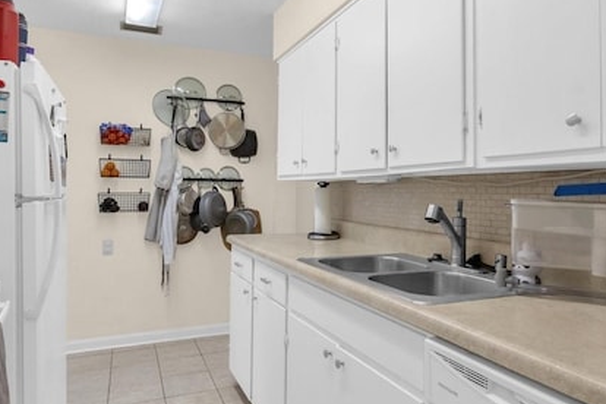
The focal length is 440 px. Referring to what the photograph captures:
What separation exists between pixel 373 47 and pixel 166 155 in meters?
2.25

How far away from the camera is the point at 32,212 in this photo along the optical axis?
1638mm

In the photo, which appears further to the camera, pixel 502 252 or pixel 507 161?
pixel 502 252

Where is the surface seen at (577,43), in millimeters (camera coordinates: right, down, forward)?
(703, -408, 1106)

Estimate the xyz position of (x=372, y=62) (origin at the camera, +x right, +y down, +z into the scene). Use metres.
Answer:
(0.32, -0.64, 1.99)

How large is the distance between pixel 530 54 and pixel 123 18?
2.95m

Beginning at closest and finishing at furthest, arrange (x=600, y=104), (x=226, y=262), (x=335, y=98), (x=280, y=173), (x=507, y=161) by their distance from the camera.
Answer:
(x=600, y=104) → (x=507, y=161) → (x=335, y=98) → (x=280, y=173) → (x=226, y=262)

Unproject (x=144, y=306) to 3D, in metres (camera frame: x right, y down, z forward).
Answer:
(-1.35, 0.88, 3.77)

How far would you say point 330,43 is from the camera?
2384 millimetres

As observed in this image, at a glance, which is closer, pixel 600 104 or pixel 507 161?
pixel 600 104

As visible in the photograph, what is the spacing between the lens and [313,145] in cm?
259

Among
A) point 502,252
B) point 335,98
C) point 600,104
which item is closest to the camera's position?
point 600,104

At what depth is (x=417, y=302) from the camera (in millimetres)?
1210

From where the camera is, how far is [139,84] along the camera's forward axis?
145 inches

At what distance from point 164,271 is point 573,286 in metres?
3.15

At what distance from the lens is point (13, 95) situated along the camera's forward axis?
1586 millimetres

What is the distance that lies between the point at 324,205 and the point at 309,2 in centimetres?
129

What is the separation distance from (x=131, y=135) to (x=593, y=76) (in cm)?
331

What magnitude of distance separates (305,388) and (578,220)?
3.88 ft

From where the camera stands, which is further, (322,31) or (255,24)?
(255,24)

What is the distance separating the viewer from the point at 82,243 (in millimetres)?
3571

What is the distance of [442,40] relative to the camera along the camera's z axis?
5.10 feet

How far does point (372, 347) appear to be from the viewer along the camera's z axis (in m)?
1.36
